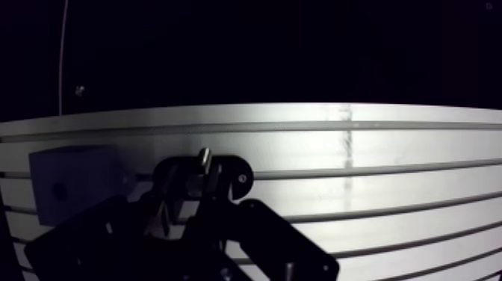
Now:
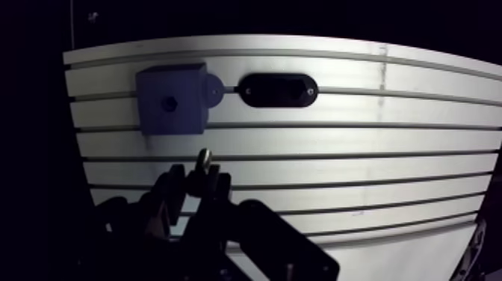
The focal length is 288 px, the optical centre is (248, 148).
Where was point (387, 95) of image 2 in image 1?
[356, 174]
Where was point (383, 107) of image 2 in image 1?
[351, 190]
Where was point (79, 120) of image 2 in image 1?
[7, 198]
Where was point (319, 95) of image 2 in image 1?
[255, 182]
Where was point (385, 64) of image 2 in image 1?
[349, 132]
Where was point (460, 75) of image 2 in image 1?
[457, 133]
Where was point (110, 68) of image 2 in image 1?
[30, 145]
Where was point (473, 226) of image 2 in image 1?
out of view
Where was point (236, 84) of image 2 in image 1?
[151, 170]
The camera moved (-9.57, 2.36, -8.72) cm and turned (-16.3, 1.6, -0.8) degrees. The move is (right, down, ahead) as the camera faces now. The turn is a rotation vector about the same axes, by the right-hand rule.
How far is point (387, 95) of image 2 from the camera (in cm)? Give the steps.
Same point in image 1: (356, 174)
Lens distortion: too large to triangulate
Estimated depth: about 38.7 cm
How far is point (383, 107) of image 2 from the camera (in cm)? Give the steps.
Same point in image 1: (351, 190)
Lens distortion: too large to triangulate
Estimated depth: about 39.1 cm
